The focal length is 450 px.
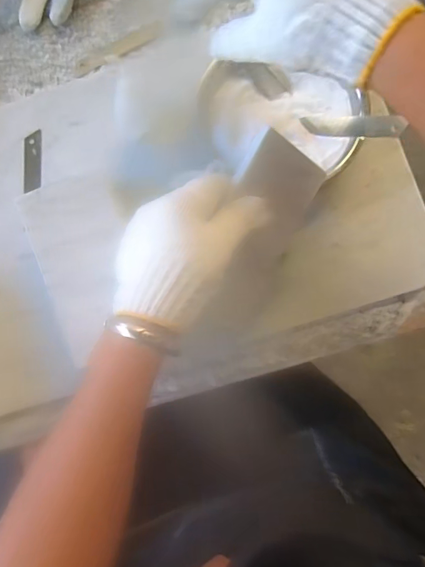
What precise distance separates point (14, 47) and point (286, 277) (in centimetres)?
38.2

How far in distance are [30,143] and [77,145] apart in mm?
50

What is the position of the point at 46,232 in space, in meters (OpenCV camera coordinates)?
(-0.140, -0.043, 0.367)

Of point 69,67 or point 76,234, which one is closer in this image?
point 76,234

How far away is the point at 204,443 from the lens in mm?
623

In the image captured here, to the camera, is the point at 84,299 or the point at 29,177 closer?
the point at 84,299

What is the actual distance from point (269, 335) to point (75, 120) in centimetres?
29.4

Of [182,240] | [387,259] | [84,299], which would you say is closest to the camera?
[182,240]

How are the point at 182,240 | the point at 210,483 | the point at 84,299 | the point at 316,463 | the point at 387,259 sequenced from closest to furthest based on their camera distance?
the point at 182,240
the point at 84,299
the point at 387,259
the point at 316,463
the point at 210,483

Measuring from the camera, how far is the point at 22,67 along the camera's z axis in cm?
46.8

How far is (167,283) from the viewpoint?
0.292 m

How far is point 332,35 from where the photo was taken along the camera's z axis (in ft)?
0.884

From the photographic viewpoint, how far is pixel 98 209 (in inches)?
15.21

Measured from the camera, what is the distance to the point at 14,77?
0.468 metres

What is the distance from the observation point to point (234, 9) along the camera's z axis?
29.9 cm

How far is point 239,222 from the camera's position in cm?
33.3

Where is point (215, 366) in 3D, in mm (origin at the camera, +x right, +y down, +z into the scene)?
(1, 80, 437)

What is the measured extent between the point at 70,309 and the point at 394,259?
11.96 inches

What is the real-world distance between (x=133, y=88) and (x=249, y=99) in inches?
4.78

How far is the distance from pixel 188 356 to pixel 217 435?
24.5 centimetres

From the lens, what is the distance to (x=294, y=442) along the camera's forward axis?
1.846 ft

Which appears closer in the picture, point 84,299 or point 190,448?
point 84,299

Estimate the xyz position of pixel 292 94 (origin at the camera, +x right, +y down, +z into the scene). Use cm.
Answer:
(7.5, -18.1, 44.0)
